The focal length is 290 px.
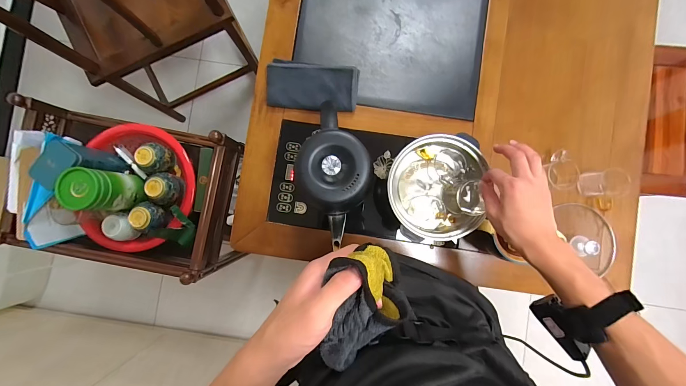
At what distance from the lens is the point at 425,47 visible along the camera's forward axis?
1.888 ft

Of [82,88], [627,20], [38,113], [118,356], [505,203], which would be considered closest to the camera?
[505,203]

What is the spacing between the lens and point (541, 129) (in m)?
0.56

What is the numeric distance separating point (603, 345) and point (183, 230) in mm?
752

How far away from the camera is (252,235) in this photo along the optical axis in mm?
551

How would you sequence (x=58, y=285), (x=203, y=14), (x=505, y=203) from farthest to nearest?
(x=58, y=285) → (x=203, y=14) → (x=505, y=203)

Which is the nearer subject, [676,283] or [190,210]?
[190,210]

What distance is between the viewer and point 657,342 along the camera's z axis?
0.889 ft

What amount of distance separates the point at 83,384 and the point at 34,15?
145.4 centimetres

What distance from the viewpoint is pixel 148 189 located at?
629mm

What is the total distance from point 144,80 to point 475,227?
1275 mm

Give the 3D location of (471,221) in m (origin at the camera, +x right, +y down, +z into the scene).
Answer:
(0.205, 0.046, 0.463)

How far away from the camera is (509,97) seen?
1.851 ft

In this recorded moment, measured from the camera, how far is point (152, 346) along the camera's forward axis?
104.2 centimetres

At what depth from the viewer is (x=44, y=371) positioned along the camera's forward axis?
2.766 ft

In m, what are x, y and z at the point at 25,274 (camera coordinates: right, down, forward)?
(-1.156, 0.295, 1.059)

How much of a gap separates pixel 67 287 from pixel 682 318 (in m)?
2.57

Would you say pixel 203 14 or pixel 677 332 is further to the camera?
pixel 677 332

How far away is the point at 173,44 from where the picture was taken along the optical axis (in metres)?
0.88

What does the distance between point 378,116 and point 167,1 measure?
0.77 m

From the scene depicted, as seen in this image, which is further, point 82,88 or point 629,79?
point 82,88

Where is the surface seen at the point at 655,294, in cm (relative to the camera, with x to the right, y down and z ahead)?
(139.5, 45.3, 129.8)

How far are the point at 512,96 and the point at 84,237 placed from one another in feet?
3.24
